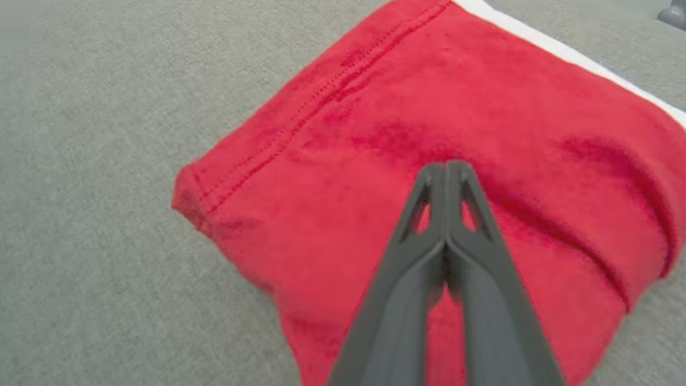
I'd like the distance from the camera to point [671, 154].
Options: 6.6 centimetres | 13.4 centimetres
13.4 centimetres
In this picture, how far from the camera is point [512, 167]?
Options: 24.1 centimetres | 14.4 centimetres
14.4 centimetres
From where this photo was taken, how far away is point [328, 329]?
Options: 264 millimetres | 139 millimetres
139 millimetres
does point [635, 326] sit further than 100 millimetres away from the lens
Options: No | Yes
Yes
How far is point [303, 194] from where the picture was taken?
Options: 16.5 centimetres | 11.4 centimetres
16.5 centimetres
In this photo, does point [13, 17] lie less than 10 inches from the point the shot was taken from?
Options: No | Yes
No
